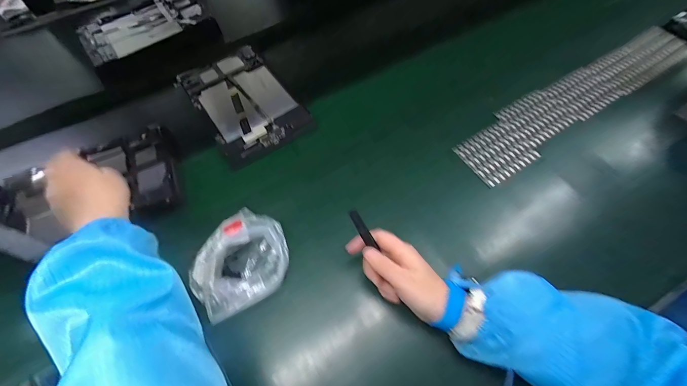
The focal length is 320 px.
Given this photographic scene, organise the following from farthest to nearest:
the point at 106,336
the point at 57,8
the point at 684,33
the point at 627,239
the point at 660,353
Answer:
the point at 57,8 → the point at 684,33 → the point at 627,239 → the point at 660,353 → the point at 106,336

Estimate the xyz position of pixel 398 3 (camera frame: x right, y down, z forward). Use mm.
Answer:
(191, -654, 1093)

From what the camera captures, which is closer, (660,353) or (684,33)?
(660,353)

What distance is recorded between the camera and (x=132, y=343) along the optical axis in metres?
0.225

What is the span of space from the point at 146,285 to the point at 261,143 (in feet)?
0.968

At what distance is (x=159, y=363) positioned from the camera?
0.230 m

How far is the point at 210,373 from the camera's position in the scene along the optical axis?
0.266m

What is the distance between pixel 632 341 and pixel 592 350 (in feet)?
0.120

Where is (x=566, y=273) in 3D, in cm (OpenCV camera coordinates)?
(39.8, 14.4, 56.7)

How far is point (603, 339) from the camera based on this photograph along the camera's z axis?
28.9cm

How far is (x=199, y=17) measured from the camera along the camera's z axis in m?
0.640

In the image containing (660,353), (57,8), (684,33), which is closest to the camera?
(660,353)

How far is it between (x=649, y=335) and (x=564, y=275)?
310 millimetres

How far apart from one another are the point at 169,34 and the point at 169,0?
0.392 ft

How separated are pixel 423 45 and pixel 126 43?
89.5 cm

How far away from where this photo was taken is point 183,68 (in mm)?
651

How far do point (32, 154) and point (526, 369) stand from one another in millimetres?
836

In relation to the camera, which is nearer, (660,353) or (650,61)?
(660,353)

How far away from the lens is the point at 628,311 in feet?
0.994

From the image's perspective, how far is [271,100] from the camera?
531 millimetres

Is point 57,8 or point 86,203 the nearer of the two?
point 86,203

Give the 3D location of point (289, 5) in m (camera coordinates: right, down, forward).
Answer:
(-0.192, -0.668, 1.131)

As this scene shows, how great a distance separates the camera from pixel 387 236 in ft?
1.148
